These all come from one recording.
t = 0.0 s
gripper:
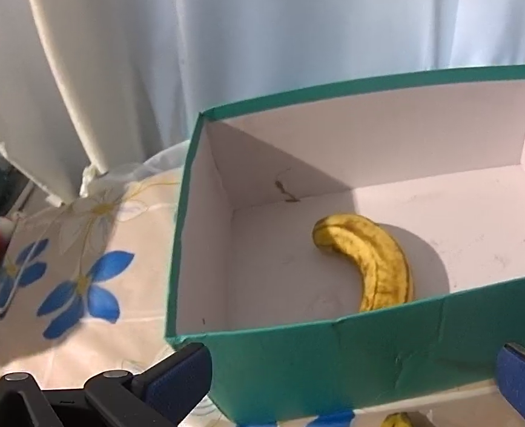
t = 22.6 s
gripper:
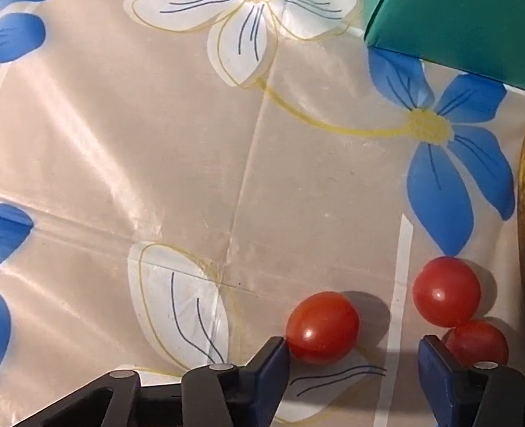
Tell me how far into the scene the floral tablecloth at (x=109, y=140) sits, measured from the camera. 18.1 cm.
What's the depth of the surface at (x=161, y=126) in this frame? 18.4 cm.
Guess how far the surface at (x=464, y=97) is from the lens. 19.6 cm.
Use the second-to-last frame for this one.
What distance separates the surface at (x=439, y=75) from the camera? 32.7 cm.
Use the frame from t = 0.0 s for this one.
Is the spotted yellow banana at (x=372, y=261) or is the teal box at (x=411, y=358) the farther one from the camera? The spotted yellow banana.
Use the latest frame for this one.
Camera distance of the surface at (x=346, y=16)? 20.2 cm.
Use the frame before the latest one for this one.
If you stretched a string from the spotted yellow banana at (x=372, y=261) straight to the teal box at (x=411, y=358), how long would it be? 9.6 cm.
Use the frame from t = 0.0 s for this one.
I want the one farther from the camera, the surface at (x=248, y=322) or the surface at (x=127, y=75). The surface at (x=127, y=75).
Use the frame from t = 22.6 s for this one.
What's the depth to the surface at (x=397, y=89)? 19.4 cm.
